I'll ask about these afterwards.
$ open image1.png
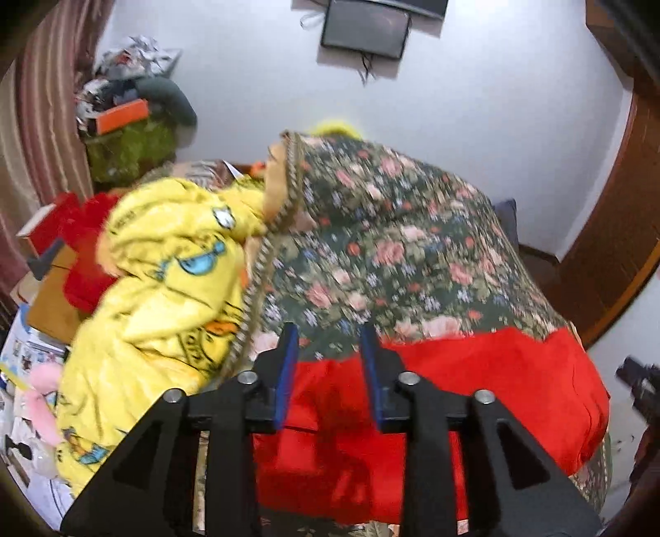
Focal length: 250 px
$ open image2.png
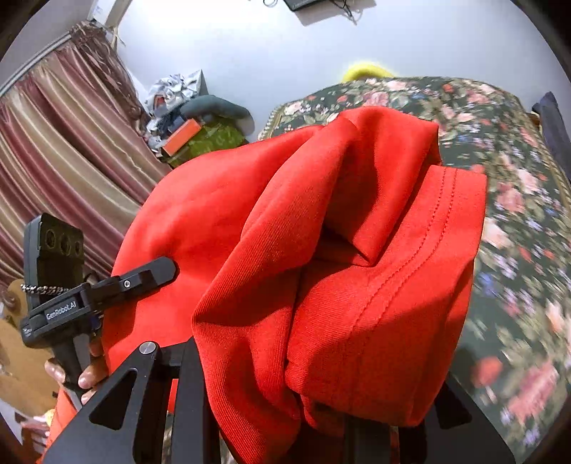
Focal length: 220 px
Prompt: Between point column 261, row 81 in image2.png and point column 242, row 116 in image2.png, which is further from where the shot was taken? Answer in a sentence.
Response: Point column 242, row 116 in image2.png is farther.

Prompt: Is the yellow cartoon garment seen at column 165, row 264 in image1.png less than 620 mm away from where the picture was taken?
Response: Yep.

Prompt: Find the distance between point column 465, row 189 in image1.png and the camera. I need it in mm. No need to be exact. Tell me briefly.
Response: Close to 672 mm.

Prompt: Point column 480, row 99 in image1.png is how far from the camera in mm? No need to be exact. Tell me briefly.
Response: Around 997 mm.

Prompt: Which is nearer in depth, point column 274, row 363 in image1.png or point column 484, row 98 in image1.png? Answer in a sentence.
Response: The closer one is point column 274, row 363 in image1.png.

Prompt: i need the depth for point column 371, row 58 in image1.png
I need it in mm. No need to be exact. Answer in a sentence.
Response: It's 948 mm away.

